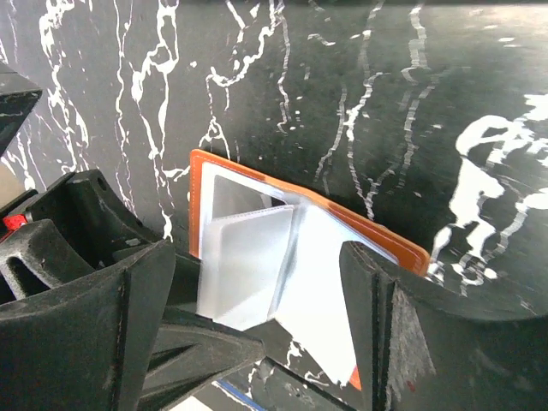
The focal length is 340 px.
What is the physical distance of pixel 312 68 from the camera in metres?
0.169

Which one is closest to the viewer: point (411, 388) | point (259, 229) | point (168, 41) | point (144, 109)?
point (411, 388)

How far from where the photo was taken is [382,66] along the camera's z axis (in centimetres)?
15.2

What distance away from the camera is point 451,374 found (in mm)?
64

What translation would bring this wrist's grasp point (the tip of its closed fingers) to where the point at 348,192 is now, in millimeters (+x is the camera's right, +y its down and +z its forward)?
(48, -26, 35)

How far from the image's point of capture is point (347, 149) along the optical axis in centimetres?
17.5

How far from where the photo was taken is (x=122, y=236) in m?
0.184

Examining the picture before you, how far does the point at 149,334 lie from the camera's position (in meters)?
0.117

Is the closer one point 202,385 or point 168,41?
point 202,385

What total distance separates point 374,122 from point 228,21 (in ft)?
0.320

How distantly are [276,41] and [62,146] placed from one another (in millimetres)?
250

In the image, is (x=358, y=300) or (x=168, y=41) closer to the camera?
(x=358, y=300)

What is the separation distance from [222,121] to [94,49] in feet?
0.404

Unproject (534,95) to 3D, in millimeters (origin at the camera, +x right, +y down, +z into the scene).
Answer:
(100, -44, 129)

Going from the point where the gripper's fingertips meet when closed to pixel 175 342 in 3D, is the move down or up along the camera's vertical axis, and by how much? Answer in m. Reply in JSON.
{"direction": "down", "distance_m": 0.044}

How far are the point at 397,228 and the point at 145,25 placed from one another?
19.8 cm

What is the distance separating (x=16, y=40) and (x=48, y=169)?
120mm

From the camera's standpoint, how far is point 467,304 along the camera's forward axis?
76 mm

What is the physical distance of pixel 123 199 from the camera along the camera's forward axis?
11.63 inches

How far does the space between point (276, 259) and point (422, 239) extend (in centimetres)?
8.3

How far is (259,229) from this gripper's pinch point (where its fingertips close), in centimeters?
3.6

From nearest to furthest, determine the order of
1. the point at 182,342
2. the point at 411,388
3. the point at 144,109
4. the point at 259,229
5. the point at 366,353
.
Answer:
the point at 411,388
the point at 366,353
the point at 182,342
the point at 259,229
the point at 144,109

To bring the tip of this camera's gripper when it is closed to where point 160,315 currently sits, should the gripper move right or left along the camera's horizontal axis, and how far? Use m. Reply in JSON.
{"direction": "left", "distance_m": 0.036}

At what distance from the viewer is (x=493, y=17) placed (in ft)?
0.415

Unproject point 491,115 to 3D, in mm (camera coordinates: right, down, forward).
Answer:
(90, -39, 138)

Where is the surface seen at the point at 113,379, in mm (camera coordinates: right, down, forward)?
(-43, 46, 90)
